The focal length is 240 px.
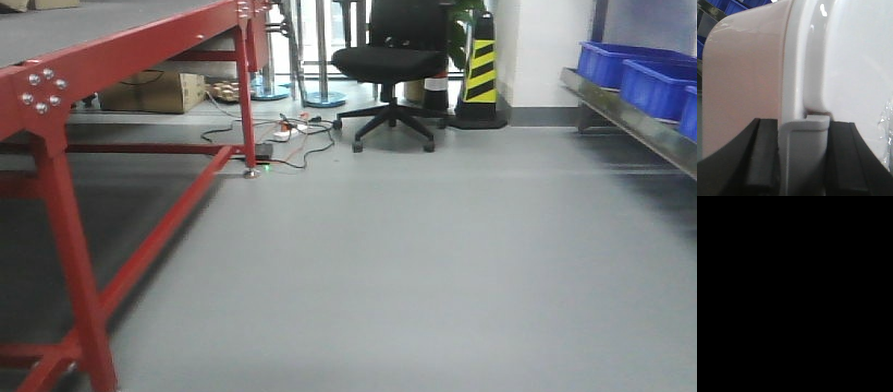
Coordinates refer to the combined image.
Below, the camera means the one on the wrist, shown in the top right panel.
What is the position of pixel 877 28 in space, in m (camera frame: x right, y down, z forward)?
(0.050, -0.043, 0.145)

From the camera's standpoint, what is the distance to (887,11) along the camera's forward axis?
151 mm

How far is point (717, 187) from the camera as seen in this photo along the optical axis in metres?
0.064

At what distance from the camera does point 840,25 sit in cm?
11.3

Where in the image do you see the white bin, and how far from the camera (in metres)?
[843, 53], 0.121 metres

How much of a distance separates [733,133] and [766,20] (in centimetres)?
9.9

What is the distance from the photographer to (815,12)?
110 mm

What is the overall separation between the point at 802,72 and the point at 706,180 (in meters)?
0.061

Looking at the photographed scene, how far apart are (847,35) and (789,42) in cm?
3.1

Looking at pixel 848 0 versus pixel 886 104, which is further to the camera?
pixel 886 104

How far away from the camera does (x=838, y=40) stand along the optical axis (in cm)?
11.4

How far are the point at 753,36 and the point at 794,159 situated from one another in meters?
0.098

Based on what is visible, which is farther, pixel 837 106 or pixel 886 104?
pixel 886 104

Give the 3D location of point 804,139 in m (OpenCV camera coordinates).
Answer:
(0.004, 0.018, 0.103)

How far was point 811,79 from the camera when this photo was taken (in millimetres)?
109

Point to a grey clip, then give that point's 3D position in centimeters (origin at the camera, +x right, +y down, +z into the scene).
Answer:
(805, 124), at (0.5, 1.1, 10.4)

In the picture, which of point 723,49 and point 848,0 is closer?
point 848,0

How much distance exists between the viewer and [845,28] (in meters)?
0.116

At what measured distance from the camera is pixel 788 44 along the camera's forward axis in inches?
4.36
